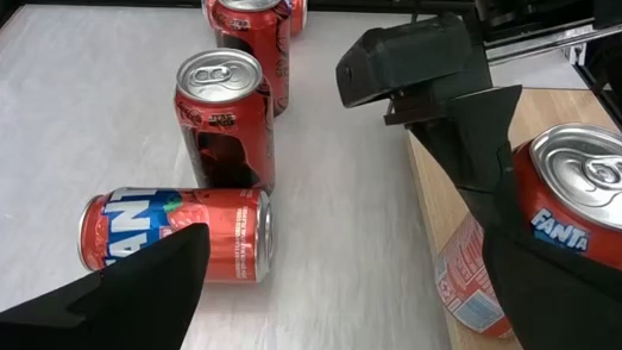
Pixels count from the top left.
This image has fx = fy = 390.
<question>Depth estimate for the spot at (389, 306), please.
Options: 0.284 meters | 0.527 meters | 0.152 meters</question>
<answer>0.284 meters</answer>
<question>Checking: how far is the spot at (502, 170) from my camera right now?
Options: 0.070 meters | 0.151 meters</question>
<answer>0.151 meters</answer>
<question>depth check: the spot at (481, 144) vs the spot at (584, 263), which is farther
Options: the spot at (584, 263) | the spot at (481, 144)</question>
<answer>the spot at (481, 144)</answer>
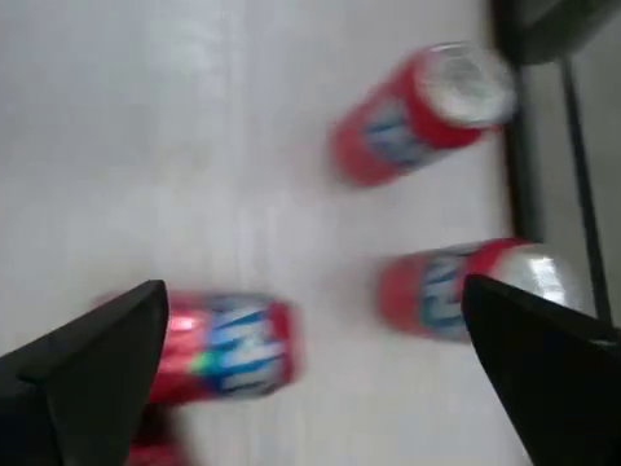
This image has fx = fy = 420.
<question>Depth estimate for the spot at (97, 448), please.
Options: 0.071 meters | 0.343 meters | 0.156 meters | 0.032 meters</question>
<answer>0.071 meters</answer>
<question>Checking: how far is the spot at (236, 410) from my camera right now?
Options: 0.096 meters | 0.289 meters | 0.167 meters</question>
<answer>0.289 meters</answer>
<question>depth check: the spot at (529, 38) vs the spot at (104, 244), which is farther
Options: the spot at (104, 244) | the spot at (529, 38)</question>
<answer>the spot at (529, 38)</answer>
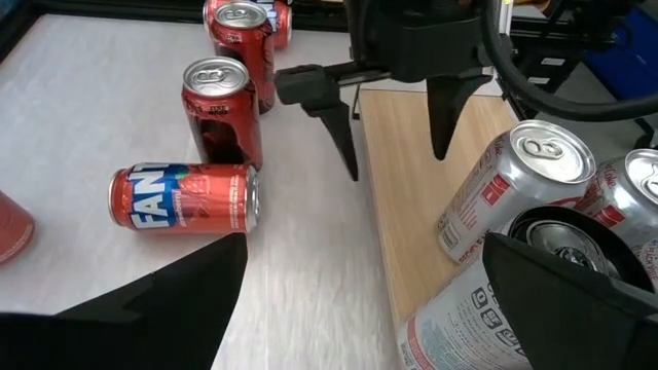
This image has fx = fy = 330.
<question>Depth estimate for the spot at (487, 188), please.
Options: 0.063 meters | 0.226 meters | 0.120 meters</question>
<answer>0.226 meters</answer>
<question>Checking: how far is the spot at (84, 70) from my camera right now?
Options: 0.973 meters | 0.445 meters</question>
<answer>0.445 meters</answer>
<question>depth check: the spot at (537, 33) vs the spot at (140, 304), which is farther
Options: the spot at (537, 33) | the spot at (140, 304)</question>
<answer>the spot at (537, 33)</answer>
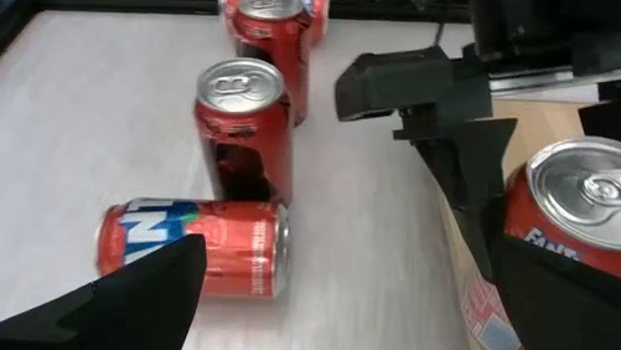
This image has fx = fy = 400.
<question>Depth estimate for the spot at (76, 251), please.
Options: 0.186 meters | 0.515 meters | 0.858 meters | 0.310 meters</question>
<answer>0.310 meters</answer>
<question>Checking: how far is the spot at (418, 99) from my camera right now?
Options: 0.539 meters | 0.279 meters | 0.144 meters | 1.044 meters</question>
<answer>0.144 meters</answer>
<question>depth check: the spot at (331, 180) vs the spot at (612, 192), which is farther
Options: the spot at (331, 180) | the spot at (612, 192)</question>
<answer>the spot at (331, 180)</answer>
